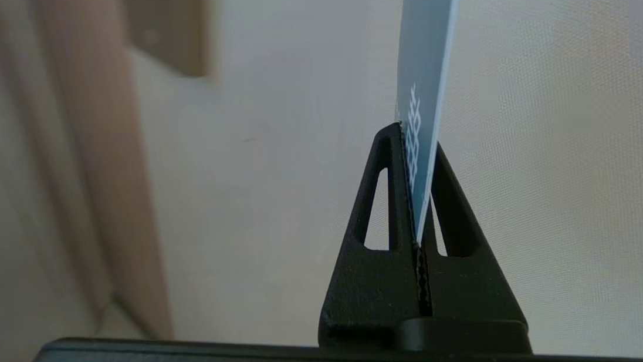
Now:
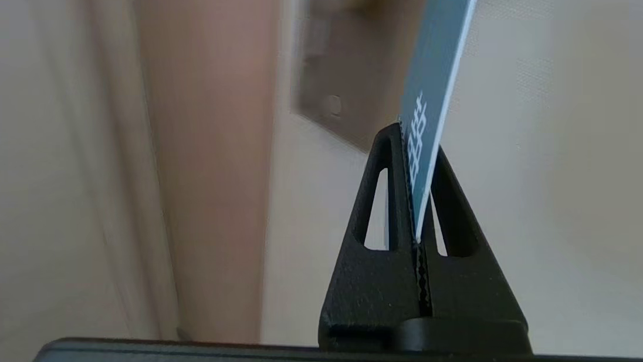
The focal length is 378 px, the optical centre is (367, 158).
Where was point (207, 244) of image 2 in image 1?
[122, 203]
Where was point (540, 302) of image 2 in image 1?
[278, 167]
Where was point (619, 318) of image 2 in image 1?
[312, 165]
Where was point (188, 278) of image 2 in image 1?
[115, 242]
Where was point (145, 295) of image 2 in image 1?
[72, 261]
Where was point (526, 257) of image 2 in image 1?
[261, 133]
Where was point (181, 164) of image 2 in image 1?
[87, 128]
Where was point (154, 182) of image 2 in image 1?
[67, 150]
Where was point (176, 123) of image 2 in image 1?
[76, 89]
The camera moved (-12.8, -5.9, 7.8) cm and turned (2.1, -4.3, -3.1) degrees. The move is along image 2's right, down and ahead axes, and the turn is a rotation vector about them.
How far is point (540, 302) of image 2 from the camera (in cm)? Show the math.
In image 1: (278, 167)
Lens distortion: small
Corrected for the turn = (278, 167) rotated by (-2.1, 4.3, 3.1) degrees = (307, 177)
Disparity in x = 307 − 540 = -233 px
Pixels from centre = 307 − 367 = -60 px
Depth = (focal length × move right − pixels from centre × move ahead) ÷ disparity = (378 × (-12.8) − (-60) × 7.8) ÷ (-233) = (-4838.4 − (-468)) ÷ (-233) = -4370.4 ÷ (-233) = 18.8 cm
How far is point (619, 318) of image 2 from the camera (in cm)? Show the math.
In image 1: (312, 165)
Lens distortion: small
Corrected for the turn = (312, 165) rotated by (-2.1, 4.3, 3.1) degrees = (340, 177)
Disparity in x = 340 − 619 = -279 px
Pixels from centre = 340 − 367 = -27 px
Depth = (focal length × move right − pixels from centre × move ahead) ÷ disparity = (378 × (-12.8) − (-27) × 7.8) ÷ (-279) = (-4838.4 − (-210.6)) ÷ (-279) = -4627.8 ÷ (-279) = 16.6 cm
